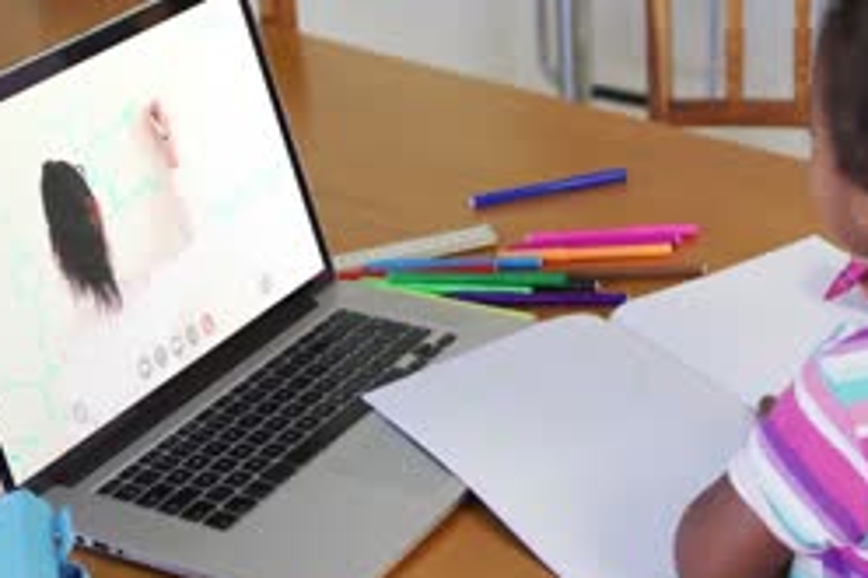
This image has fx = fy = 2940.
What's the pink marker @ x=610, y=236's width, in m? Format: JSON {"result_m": 0.01}
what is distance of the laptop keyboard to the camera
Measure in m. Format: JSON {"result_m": 1.94}
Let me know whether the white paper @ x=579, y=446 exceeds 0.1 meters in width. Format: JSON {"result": true}
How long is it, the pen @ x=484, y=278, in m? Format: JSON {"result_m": 0.14}
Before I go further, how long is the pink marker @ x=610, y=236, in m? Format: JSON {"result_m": 0.13}
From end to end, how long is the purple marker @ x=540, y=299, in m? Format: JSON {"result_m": 0.13}
